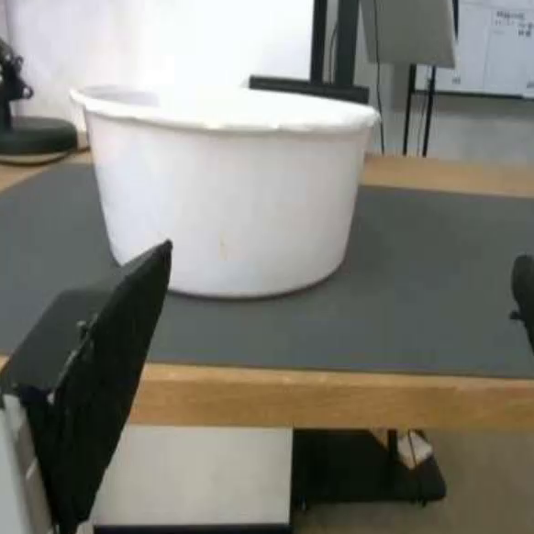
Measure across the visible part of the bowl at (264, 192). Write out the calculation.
Real span ≈ 18.6 cm
Edges: (98, 189), (356, 194)
Span in pixels = sqrt((356 - 98)^2 + (194 - 189)^2) = 258 px
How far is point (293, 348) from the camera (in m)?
0.279
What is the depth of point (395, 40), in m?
1.966
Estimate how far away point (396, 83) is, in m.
2.944
